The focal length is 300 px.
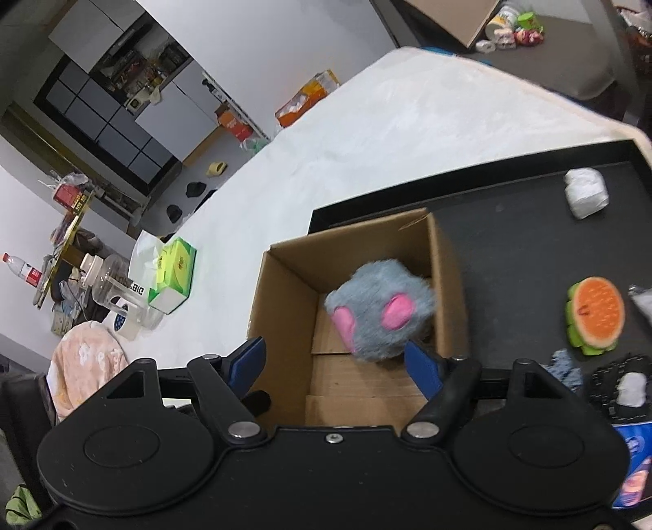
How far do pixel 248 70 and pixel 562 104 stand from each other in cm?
142.0

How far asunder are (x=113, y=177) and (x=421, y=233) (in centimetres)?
351.2

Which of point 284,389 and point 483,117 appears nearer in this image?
point 284,389

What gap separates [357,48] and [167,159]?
241.6cm

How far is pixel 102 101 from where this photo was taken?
2029 mm

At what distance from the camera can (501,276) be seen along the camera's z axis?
0.254 metres

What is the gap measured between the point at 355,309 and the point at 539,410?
16.9 cm

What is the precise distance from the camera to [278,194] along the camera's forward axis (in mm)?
536

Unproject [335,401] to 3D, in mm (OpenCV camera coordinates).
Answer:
(2, 128, 273)

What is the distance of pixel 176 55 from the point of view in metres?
1.964

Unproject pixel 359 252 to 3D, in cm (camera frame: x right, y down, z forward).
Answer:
(2.2, -1.4, 26.3)

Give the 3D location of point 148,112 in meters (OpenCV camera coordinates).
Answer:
(-1.601, -1.351, 2.008)

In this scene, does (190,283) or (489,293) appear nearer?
(489,293)

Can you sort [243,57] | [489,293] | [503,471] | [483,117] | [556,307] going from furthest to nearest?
1. [243,57]
2. [483,117]
3. [489,293]
4. [556,307]
5. [503,471]

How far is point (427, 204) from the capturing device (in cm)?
33.5

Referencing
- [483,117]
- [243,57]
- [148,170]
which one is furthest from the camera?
[148,170]

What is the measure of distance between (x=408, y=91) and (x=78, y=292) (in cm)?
179.2

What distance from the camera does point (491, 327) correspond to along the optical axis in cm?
23.9

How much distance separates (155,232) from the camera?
7.182ft

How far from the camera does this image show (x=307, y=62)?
4.261 feet

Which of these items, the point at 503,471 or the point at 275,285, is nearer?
the point at 503,471

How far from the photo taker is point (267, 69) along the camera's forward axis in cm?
125.7

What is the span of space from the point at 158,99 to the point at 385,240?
271.5 cm
